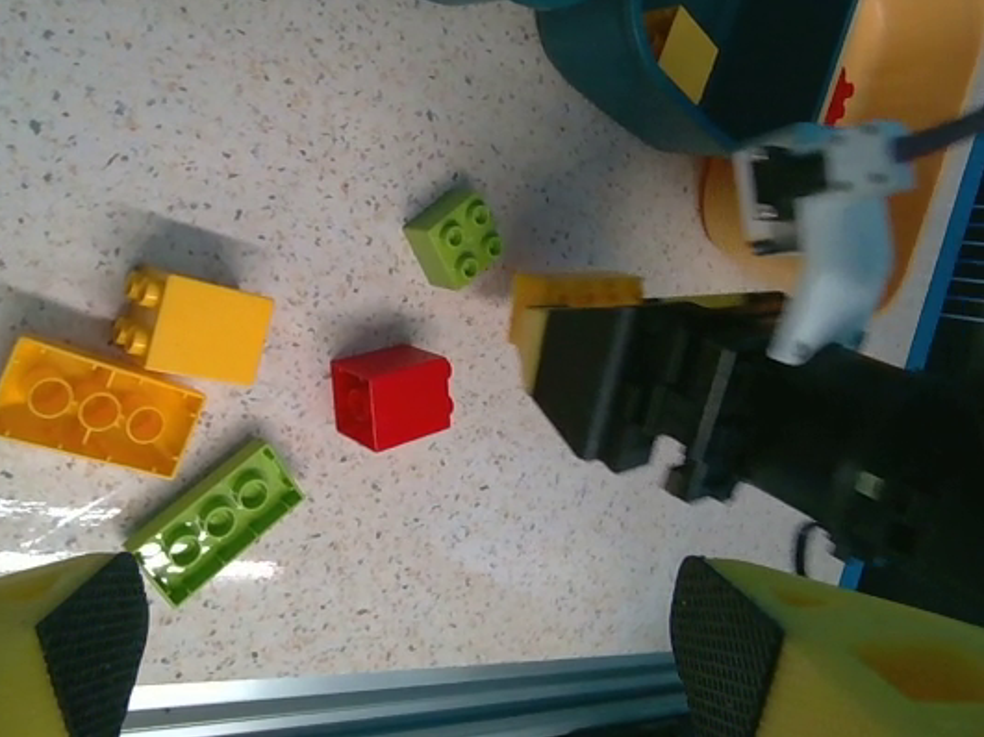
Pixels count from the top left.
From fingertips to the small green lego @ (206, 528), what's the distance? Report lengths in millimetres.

Around 197 mm to the small green lego @ (206, 528).

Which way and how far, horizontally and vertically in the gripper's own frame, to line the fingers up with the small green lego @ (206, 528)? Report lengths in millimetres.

To line the gripper up with the small green lego @ (206, 528) in its own frame, it should move 76 mm left and 117 mm down.

